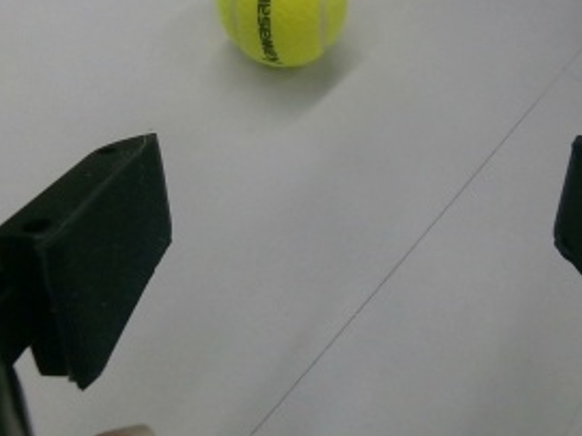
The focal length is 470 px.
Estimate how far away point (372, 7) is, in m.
0.286
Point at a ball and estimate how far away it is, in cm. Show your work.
Pixel: (280, 1)
Opposite edges: (217, 5), (346, 5)
Apparent size = 346 − 217 = 129 px
Real size ≈ 6.2 cm
Depth = focal length × real size ÷ apparent size = 470 × 6.2 ÷ 129 = 22.6 cm
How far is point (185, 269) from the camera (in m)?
0.197
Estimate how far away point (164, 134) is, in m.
0.229
